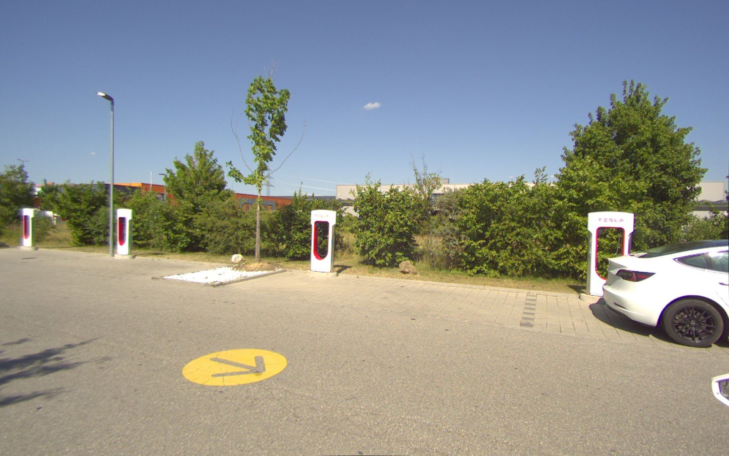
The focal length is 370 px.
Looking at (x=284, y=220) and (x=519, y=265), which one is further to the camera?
(x=284, y=220)

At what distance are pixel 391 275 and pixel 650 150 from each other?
894cm

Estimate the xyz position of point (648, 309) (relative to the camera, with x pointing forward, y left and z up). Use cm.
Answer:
(544, -409, -110)

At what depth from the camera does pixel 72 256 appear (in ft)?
46.0

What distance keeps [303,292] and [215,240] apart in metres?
9.72

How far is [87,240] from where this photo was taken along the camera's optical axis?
20033 mm

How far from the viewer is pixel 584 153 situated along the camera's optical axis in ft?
39.1

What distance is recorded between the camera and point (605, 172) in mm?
11751

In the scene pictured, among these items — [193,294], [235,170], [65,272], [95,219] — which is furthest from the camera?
[95,219]

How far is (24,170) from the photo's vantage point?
1292 inches

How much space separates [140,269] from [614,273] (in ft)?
39.1

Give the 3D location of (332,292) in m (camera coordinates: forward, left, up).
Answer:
(8.10, 0.76, -1.27)

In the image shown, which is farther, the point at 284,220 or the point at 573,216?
the point at 284,220

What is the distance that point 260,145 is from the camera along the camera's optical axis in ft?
39.0

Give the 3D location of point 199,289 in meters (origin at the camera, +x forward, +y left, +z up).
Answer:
(8.28, 3.72, -1.25)

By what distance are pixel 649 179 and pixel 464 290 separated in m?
7.17

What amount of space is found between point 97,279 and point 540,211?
11.8 m

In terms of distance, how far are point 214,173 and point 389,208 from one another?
44.6 feet

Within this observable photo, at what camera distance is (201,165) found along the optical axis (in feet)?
68.9

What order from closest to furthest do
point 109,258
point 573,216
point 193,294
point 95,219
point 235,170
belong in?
1. point 193,294
2. point 573,216
3. point 235,170
4. point 109,258
5. point 95,219

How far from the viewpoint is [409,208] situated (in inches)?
478

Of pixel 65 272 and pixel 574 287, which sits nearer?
pixel 574 287

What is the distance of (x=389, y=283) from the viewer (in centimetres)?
929
